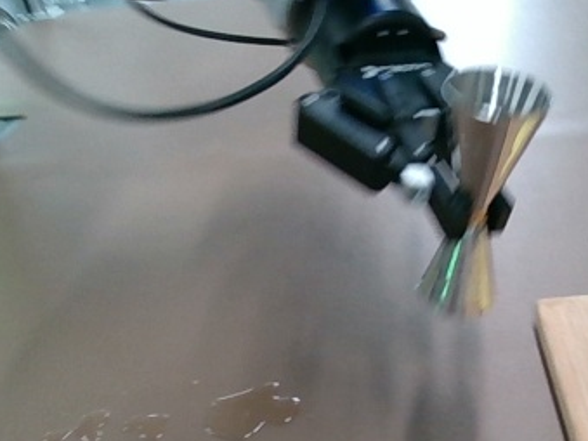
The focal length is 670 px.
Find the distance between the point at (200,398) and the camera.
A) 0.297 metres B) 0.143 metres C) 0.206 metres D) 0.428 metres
D
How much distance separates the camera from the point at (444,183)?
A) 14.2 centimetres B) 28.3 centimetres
B
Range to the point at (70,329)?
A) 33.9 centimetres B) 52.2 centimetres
B
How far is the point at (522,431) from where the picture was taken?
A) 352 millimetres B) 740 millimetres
A
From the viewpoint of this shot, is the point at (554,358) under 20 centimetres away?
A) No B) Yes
A
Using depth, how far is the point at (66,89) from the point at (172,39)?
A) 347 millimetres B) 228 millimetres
B
